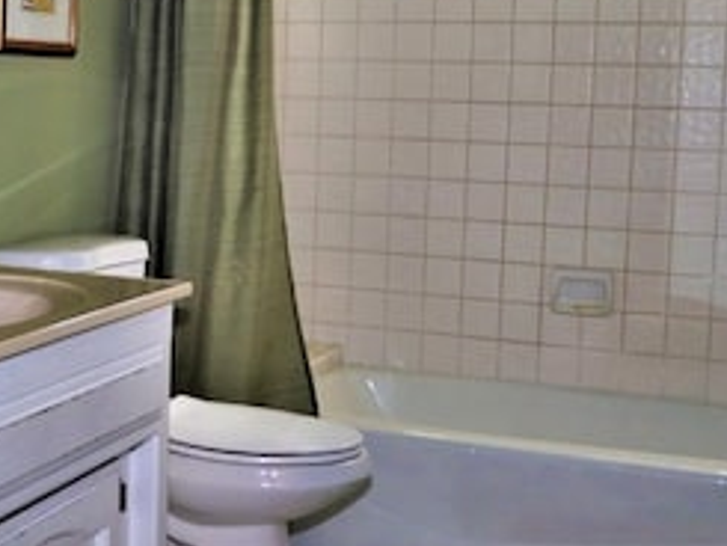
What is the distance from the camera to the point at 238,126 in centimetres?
315

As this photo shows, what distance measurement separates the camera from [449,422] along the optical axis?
154 inches

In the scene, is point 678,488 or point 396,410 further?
point 396,410

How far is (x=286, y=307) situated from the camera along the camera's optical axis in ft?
10.7

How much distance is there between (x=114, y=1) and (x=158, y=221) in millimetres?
554

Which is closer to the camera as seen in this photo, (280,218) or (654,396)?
(280,218)

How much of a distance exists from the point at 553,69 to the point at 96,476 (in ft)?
6.94

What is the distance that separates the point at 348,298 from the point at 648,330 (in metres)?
0.87

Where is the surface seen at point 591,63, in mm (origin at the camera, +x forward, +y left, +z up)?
(3759, -629, 585)

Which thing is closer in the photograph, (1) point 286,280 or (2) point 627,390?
(1) point 286,280

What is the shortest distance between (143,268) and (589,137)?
143 cm

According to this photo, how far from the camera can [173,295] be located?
7.62ft

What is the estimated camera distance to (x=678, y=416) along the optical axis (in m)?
3.77

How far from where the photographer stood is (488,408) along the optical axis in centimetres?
391

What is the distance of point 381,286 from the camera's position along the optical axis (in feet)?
13.2

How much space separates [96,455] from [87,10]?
1.35 metres

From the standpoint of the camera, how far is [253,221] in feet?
10.5

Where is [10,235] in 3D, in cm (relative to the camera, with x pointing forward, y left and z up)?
(283, 77, 8)

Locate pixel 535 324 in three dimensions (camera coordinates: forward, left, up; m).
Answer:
(3.90, -0.49, -0.15)

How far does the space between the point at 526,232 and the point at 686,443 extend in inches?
28.2

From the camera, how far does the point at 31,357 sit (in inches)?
74.1
